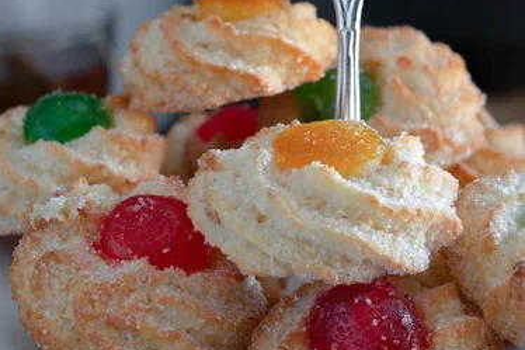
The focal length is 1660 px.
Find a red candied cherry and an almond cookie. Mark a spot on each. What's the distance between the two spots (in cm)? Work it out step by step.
Red candied cherry: pixel (368, 328), depth ≈ 29.3 cm
Almond cookie: pixel (323, 203), depth ≈ 29.6 cm
Offset across the image ≈ 2.3 cm
Depth offset = 29.6 - 29.3 = 0.3 cm
Straight-line distance = √(offset across the image² + depth offset²) = √(2.3² + 0.3²) = 2.3 cm
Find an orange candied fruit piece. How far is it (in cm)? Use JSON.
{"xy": [330, 146], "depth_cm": 30.2}
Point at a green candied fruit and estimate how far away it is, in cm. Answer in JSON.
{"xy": [65, 117], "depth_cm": 36.8}
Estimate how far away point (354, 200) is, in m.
0.294
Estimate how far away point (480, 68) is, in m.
0.751
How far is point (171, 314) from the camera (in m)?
0.305
